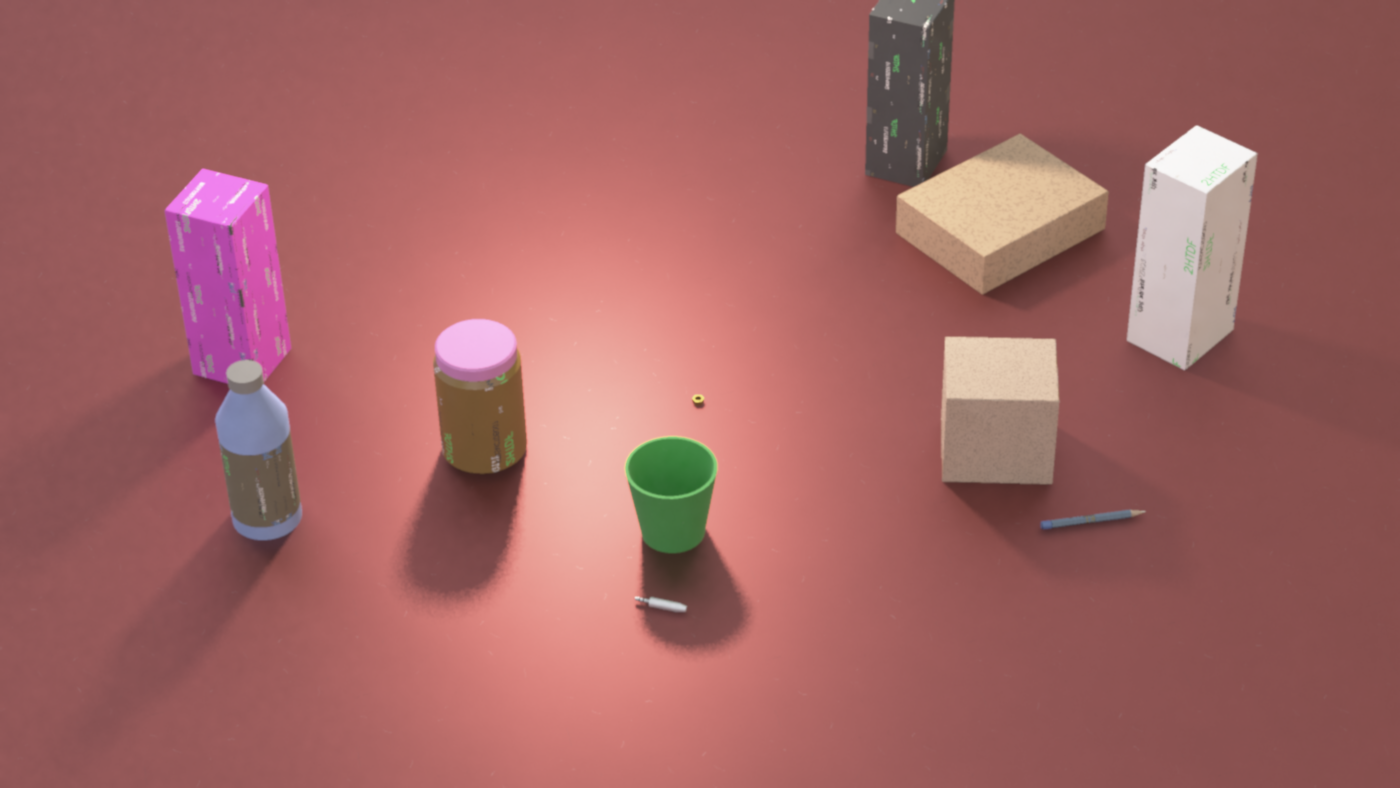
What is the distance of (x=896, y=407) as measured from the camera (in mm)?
2625

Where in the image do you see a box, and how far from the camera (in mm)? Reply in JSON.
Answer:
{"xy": [999, 410], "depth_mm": 2488}

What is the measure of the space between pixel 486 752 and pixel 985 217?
789 millimetres

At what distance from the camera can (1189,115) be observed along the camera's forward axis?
9.735 ft

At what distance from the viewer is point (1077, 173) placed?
2.815 m

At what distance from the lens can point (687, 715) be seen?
7.671 feet

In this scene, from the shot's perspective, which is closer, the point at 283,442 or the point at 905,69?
the point at 283,442

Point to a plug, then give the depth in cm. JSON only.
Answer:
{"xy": [663, 604], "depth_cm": 242.6}

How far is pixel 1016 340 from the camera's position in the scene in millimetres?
2541

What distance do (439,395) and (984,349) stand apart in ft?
1.594

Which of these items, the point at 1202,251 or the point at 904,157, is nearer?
the point at 1202,251

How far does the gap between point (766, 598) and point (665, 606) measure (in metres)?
0.088

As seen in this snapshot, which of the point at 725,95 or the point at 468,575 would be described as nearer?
the point at 468,575

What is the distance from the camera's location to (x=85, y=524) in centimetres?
252.4

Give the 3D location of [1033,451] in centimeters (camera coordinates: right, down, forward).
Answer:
(29.5, 5.1, 251.7)

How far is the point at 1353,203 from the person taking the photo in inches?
112.13

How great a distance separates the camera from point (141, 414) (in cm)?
263.5

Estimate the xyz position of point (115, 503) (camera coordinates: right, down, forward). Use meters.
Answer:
(-0.523, 0.098, 2.544)

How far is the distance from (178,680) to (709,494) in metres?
0.475
